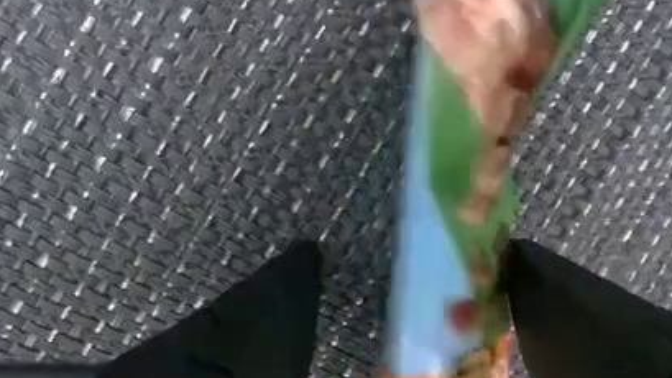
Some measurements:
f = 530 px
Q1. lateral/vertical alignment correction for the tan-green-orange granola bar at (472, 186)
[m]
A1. Move the gripper 0.008 m right and 0.021 m up.

